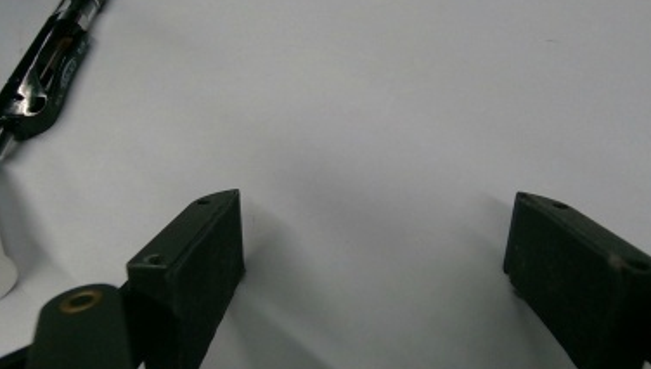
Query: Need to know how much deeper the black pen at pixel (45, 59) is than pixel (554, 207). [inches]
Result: 2.1 in
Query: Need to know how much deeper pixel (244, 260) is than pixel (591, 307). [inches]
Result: 1.6 in
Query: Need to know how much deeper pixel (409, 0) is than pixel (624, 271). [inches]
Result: 4.0 in
